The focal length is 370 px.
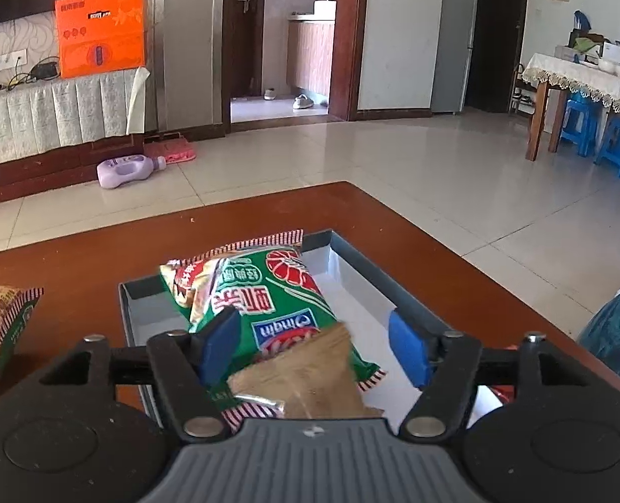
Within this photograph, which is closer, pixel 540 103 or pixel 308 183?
pixel 308 183

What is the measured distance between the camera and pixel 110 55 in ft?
4.301

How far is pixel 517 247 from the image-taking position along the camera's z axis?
1277mm

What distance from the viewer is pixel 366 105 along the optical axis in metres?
2.676

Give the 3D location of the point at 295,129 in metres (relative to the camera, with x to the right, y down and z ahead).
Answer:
(-0.096, -0.814, 2.406)

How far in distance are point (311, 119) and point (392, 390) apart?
2682 millimetres

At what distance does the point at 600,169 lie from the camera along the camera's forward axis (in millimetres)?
2333

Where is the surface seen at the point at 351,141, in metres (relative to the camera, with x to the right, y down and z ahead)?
(0.258, -0.680, 2.237)

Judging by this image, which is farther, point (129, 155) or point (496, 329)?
point (129, 155)

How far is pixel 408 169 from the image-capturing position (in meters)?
1.875

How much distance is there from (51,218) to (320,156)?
4.513ft

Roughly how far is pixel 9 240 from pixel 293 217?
1.346 meters

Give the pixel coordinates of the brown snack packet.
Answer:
(312, 380)

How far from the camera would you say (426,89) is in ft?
9.531

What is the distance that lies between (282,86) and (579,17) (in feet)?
10.836

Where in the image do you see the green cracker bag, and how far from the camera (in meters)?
(261,310), 0.181 meters

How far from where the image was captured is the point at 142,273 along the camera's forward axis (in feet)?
1.007

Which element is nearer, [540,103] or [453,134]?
[540,103]

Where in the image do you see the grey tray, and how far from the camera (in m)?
[367,275], 0.272 m

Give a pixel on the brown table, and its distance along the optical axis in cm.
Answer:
(81, 255), 32.0 cm

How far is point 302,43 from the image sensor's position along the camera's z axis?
3090 millimetres
